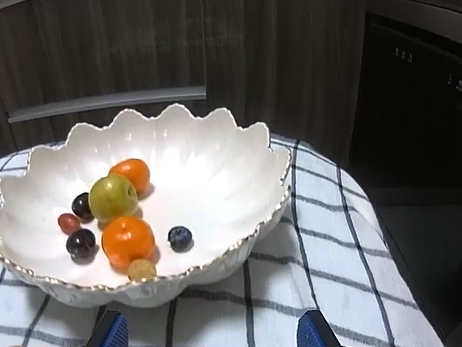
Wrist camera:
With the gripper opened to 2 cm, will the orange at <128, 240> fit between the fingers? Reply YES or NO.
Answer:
NO
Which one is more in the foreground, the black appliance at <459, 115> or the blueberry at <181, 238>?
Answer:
the blueberry
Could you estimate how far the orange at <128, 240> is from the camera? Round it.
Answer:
27 cm
